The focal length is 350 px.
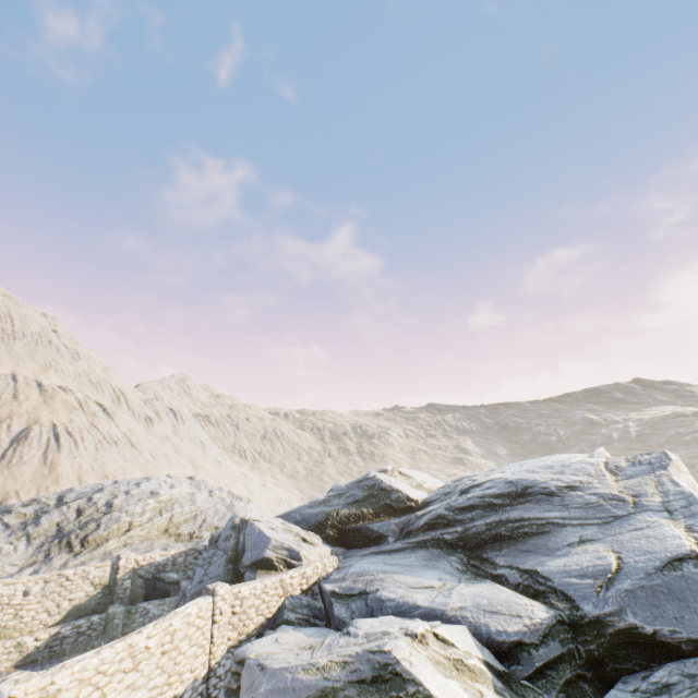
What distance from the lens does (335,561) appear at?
16422 millimetres

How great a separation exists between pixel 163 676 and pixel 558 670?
35.4 ft

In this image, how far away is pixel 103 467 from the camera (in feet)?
163

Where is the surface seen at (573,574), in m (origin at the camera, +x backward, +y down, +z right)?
(-10.38, 6.70, 6.66)

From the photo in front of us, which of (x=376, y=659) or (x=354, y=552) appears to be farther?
(x=354, y=552)

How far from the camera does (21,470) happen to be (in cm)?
4216

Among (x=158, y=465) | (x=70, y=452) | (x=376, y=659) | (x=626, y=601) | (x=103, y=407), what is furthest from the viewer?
(x=103, y=407)

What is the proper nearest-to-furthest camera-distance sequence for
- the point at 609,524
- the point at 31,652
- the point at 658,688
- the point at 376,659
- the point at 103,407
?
1. the point at 376,659
2. the point at 658,688
3. the point at 609,524
4. the point at 31,652
5. the point at 103,407

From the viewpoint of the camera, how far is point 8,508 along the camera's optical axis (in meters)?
24.5

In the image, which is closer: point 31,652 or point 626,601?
point 626,601

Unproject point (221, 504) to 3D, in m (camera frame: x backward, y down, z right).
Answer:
(-28.59, 12.73, -10.41)

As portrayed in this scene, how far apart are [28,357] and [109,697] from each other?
82066 millimetres

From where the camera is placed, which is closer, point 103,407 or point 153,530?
point 153,530

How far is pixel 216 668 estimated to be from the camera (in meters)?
11.6

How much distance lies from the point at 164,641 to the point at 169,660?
0.62 metres

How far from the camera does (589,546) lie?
11422 millimetres

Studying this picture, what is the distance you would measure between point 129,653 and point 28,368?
77.4m

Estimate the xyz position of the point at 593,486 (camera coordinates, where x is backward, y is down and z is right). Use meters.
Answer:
(-14.31, 5.66, 10.04)

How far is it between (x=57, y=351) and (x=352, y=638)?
9173cm

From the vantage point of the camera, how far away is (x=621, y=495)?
518 inches

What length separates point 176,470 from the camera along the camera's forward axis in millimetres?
62969

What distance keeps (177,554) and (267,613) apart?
28.8 ft

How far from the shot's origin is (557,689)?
864 centimetres
